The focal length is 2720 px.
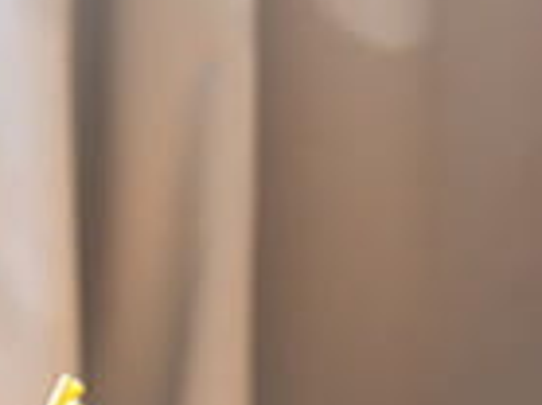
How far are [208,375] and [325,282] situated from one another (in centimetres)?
25

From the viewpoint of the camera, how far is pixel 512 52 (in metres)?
2.79

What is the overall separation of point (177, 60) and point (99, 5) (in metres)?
0.08

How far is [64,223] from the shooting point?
2256 mm

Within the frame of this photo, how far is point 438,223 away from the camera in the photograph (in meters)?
2.74

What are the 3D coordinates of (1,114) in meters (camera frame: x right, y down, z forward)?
(-0.21, -0.07, 2.21)

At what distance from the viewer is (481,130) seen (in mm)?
2772

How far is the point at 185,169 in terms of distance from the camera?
95.2 inches

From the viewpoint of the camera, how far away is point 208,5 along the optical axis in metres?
2.38

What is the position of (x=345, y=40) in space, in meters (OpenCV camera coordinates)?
(0.07, -0.15, 2.59)

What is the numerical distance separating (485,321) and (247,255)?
1.51 feet

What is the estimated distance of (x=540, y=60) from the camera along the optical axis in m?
2.82

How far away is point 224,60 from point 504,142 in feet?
1.63

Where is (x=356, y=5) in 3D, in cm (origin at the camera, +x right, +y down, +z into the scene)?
(8, -19, 259)

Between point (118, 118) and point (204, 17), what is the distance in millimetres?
117

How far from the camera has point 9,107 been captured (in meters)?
2.21

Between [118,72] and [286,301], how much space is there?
0.37m

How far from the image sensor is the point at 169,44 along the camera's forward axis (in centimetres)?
236
